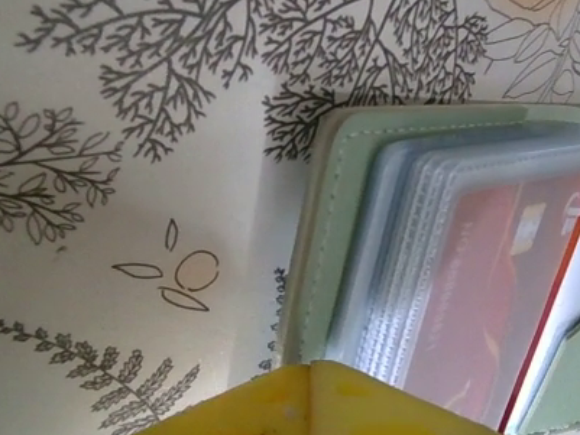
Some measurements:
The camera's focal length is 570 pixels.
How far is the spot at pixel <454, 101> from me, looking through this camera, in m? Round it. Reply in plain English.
Relative to the camera, the spot at pixel <454, 101> sits at a depth of 0.11 m.
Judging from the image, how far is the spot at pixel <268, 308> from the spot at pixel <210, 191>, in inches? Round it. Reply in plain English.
Going straight from the spot at pixel <268, 308> to the spot at pixel <210, 191> covers 1 in.
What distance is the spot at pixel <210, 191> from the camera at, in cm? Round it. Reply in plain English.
The distance from the camera to the spot at pixel <210, 191> is 8 cm.
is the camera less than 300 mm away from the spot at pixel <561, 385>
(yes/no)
Yes
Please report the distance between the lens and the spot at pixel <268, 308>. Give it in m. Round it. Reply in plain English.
From the viewpoint of this photo, the spot at pixel <268, 308> is 0.10 m away.
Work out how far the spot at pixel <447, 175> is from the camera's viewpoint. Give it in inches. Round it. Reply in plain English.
The spot at pixel <447, 175> has a depth from the camera of 4 in.
